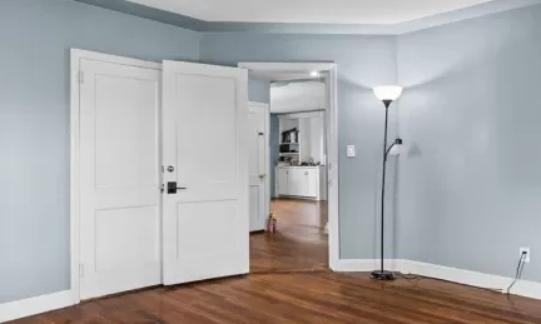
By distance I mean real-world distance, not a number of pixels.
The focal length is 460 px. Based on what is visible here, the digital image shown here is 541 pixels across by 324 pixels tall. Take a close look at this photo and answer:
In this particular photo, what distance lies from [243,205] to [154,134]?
1.18 metres

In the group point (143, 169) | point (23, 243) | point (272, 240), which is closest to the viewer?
point (23, 243)

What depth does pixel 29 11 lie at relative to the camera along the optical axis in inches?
147

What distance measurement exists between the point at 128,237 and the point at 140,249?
0.59ft

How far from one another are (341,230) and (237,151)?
4.56 ft

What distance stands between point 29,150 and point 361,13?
10.3 feet

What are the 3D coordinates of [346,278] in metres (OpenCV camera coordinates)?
(0.77, 1.17, 4.64)

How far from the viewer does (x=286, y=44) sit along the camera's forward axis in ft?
16.4

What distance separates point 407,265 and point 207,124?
2.55 m

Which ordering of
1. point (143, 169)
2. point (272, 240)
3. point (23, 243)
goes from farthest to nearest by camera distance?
1. point (272, 240)
2. point (143, 169)
3. point (23, 243)

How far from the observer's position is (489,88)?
4.28 m

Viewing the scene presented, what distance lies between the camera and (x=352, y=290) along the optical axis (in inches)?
166

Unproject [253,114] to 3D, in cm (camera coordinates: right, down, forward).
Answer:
(-26, -75, 729)

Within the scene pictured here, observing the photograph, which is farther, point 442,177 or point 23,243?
point 442,177

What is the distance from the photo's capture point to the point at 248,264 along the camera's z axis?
489 centimetres

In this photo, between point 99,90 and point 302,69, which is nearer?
point 99,90

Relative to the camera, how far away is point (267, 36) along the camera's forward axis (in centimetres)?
500

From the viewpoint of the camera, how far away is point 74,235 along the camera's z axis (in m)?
3.92

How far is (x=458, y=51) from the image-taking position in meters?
4.50

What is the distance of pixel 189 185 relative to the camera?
4561mm

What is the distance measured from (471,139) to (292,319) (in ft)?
7.99

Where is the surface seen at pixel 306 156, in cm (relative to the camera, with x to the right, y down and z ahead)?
(101, -14, 1301)
